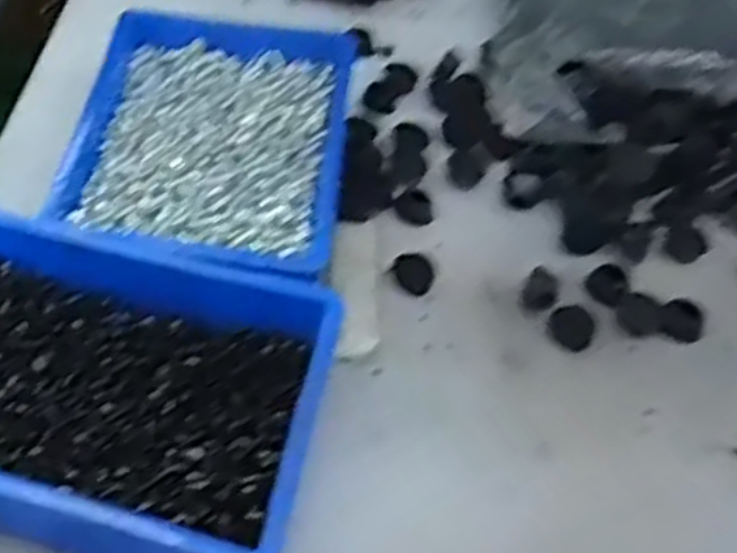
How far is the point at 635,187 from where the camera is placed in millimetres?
601

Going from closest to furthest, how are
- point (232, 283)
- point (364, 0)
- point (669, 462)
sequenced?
point (232, 283) < point (669, 462) < point (364, 0)

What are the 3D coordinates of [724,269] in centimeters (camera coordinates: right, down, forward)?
(19.0, -0.4, 59.0)

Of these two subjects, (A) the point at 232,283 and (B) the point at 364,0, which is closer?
(A) the point at 232,283

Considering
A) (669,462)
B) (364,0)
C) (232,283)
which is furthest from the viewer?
(364,0)

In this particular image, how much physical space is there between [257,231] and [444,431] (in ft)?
0.452

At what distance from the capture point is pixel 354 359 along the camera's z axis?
512 millimetres

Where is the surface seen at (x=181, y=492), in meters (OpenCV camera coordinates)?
(-0.081, 0.093, 0.404)

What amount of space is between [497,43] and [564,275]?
0.589 ft

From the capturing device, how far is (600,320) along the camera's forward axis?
1.817 ft

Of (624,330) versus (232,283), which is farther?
(624,330)

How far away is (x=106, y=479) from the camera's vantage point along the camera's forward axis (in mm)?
417

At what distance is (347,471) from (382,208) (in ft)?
0.584

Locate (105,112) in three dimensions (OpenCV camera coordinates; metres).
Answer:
(-0.154, -0.096, 0.542)

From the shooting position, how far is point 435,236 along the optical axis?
576 mm

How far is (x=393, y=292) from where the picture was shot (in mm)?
544

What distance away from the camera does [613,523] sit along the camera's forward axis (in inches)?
19.45

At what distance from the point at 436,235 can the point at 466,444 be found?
13.2 cm

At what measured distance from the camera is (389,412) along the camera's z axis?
1.641 ft

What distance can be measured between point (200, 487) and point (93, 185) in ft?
0.603

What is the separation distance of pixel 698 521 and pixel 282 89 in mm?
319

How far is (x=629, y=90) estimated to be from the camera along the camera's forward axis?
61.5 centimetres
